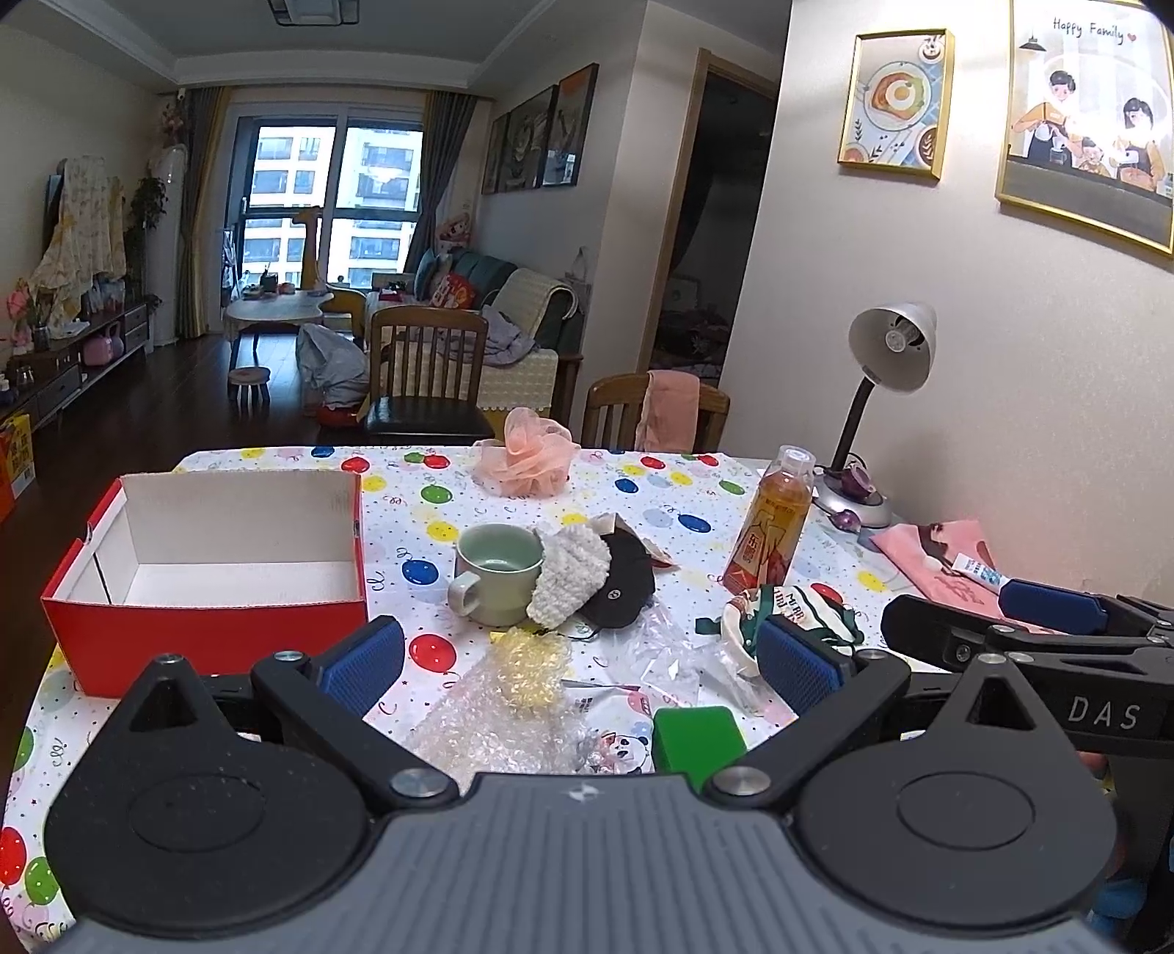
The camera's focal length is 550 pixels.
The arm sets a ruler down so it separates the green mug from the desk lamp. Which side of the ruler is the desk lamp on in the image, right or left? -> right
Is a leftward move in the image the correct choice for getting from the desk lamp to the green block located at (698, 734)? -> yes
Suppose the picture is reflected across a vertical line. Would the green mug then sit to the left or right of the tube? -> right
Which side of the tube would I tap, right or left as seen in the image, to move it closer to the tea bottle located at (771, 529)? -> right
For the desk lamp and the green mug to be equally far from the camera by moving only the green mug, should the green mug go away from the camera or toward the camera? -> away from the camera
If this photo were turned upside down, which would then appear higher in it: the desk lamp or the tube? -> the tube
